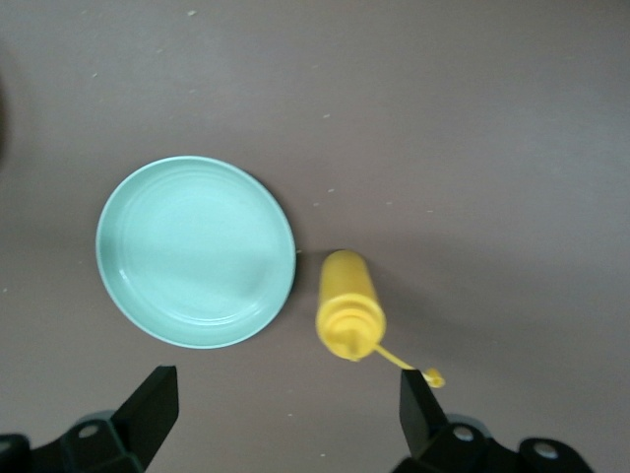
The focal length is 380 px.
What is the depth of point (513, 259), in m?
0.40
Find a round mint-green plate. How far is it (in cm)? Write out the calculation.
Location: (195, 246)
Endpoints: (99, 220), (291, 284)
Size in pixels = √((291 - 99)² + (284 - 220)²) = 202 px
Real size ≈ 19.9 cm
Distance from the camera = focal length · real size / size in pixels = 380 · 19.9 / 202 = 37.4 cm
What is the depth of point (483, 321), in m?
0.41
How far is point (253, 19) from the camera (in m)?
0.35
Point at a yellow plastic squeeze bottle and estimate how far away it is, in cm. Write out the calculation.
Location: (350, 317)
Endpoints: (318, 335), (380, 307)
Size in pixels = √((380 - 318)² + (335 - 307)²) = 68 px
Real size ≈ 4.9 cm
Distance from the camera = focal length · real size / size in pixels = 380 · 4.9 / 68 = 27.4 cm
